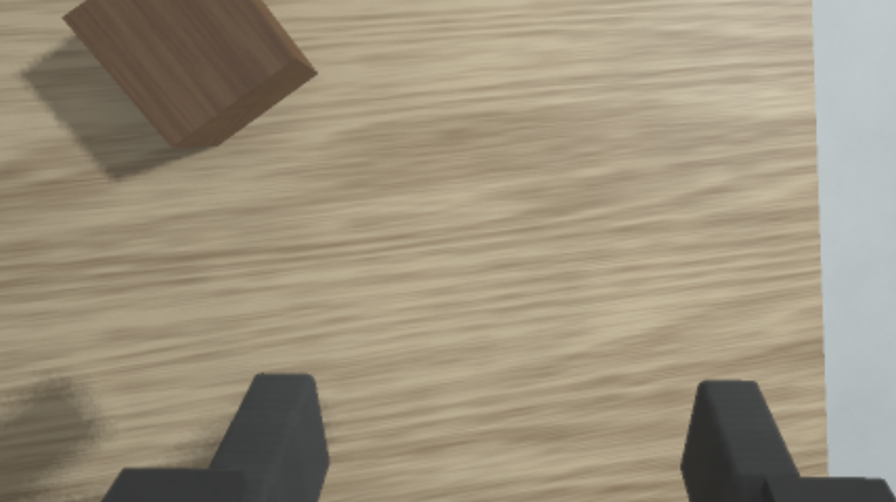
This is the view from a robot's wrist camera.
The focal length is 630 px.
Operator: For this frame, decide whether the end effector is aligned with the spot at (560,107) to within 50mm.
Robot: yes
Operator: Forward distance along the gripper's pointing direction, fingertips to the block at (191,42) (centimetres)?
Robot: The block at (191,42): 9.5cm.
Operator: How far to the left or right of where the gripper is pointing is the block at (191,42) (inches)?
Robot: My estimate is 3.5in to the left.
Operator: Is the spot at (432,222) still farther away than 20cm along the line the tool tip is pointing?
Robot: no
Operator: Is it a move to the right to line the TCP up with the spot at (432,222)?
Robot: no
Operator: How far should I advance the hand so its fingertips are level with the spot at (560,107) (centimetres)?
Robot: It's 14.6cm.
